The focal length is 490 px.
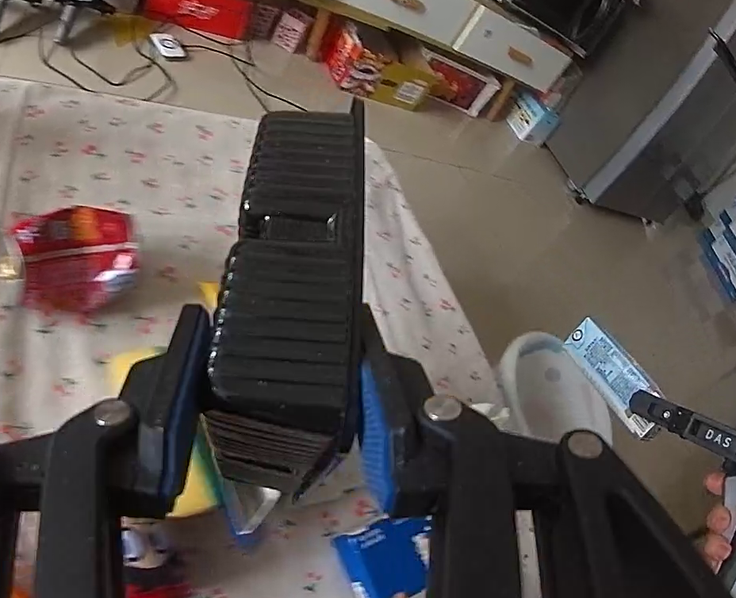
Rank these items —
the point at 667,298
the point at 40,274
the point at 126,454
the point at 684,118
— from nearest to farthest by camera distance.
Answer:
the point at 126,454 < the point at 40,274 < the point at 684,118 < the point at 667,298

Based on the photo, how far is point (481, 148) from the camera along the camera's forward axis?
147.9 cm

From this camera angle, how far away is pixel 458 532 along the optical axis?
5.9cm

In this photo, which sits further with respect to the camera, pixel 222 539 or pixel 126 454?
pixel 222 539

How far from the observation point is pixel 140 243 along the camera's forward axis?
31.2 centimetres

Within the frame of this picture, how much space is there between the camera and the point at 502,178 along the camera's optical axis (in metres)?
1.439

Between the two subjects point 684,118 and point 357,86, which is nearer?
point 357,86

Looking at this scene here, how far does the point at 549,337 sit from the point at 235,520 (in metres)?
0.442

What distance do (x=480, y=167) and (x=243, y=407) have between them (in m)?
1.408

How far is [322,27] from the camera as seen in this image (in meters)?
1.153

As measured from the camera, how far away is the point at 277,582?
24.8cm

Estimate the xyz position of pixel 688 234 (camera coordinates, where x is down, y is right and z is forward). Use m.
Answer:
(-0.271, 2.051, 2.590)

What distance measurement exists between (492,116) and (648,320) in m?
0.927

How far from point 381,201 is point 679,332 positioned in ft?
5.545

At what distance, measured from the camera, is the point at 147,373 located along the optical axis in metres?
0.087

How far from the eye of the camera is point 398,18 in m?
1.160

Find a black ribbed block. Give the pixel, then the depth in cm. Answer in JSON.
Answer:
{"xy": [295, 270], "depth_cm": 10.8}

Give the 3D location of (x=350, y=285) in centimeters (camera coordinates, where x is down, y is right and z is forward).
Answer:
(-0.3, -0.4, 10.8)
